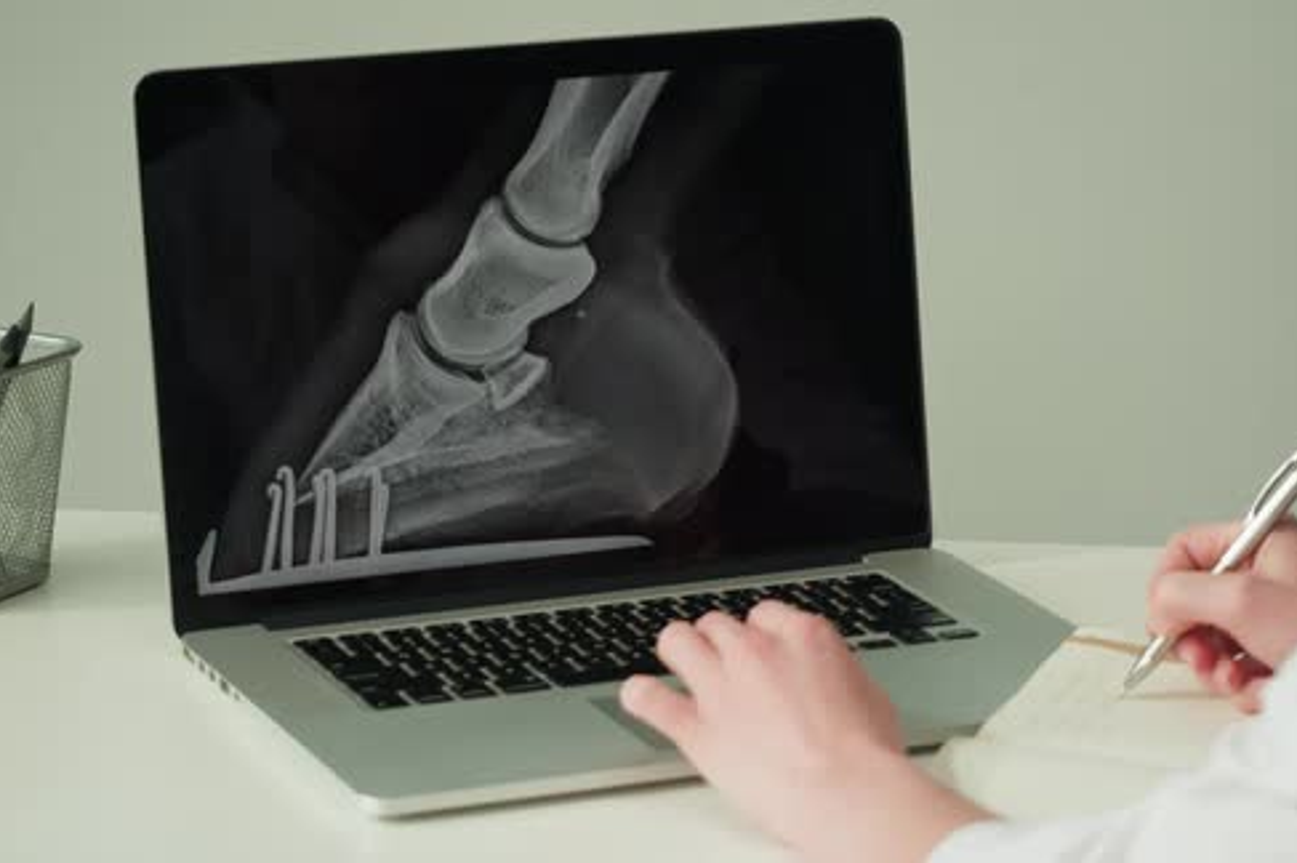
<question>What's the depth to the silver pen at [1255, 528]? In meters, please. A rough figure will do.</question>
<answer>About 1.4 metres.</answer>
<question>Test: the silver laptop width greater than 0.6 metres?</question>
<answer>no</answer>
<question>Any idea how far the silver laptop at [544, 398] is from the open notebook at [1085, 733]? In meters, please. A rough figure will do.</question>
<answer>Roughly 0.3 metres.</answer>
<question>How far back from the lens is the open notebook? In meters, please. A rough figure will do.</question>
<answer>Maybe 1.4 metres.</answer>
